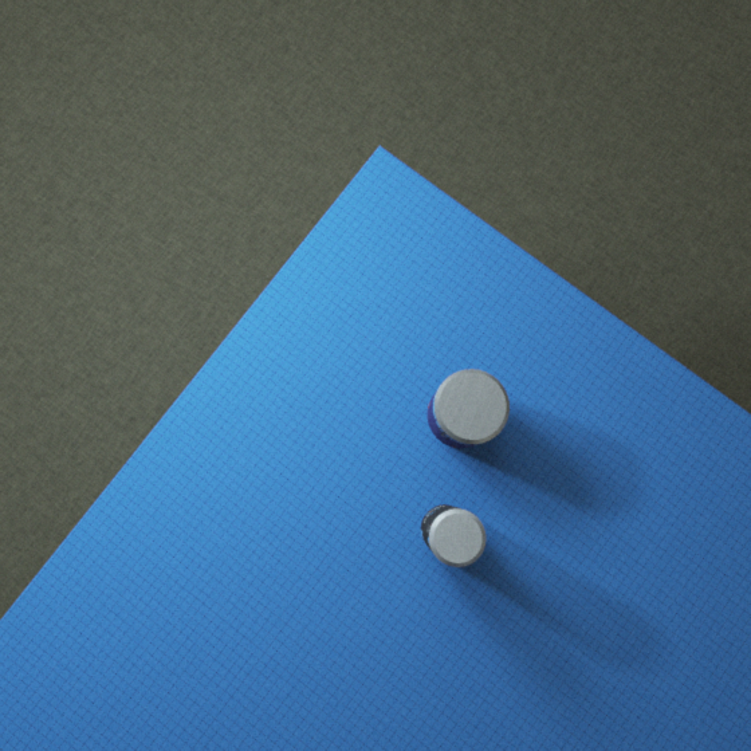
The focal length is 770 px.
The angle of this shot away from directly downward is 8°.
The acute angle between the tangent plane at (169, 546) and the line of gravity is 90°.
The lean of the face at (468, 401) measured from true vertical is 90°.
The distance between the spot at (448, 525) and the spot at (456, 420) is 102 millimetres.
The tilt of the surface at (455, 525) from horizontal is 0°.
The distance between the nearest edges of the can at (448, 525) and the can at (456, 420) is 62 millimetres.
